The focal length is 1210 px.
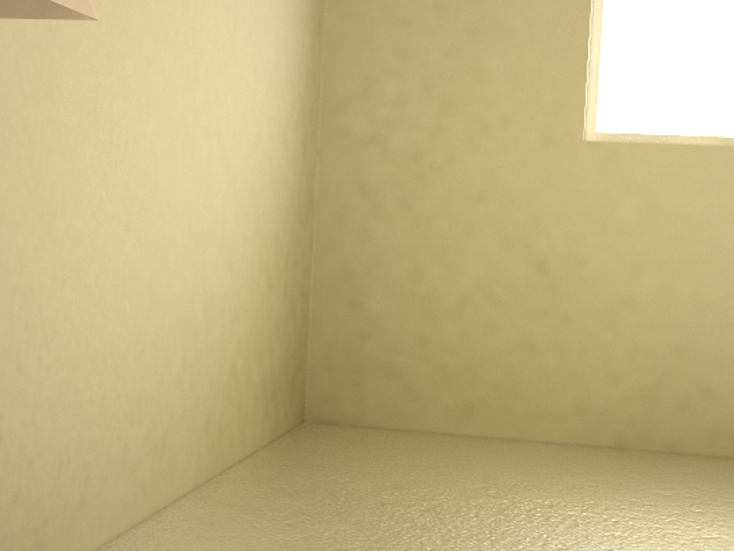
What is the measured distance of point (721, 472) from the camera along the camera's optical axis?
559cm

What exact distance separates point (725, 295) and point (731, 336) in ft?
0.67

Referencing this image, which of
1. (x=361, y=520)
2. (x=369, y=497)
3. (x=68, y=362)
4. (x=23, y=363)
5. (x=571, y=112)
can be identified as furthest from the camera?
(x=571, y=112)

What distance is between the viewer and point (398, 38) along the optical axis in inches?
244

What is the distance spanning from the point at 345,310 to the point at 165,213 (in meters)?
2.20

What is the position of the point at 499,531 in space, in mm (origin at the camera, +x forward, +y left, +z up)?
(4317, -473, -914)

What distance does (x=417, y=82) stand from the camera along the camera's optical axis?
620 cm

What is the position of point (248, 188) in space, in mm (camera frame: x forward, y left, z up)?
(5177, 508, 370)

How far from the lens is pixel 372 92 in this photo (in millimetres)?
6245

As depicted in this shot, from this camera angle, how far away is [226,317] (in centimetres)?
498

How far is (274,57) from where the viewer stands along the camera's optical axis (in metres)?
5.45

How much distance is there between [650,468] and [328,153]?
2266mm

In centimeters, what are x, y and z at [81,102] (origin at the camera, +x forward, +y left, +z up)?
(353, 83, 50)

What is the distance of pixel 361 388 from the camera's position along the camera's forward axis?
6313 millimetres

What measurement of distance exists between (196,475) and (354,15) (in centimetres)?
268

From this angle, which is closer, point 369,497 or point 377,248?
point 369,497

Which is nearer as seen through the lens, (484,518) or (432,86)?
(484,518)

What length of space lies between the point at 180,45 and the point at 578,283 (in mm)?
2622

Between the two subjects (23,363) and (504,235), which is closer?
(23,363)

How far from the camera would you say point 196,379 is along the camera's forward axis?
4664 millimetres

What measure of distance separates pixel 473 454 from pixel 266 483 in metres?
1.24

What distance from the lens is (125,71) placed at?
383 cm

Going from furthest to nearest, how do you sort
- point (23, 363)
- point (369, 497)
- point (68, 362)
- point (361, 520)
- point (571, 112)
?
point (571, 112)
point (369, 497)
point (361, 520)
point (68, 362)
point (23, 363)
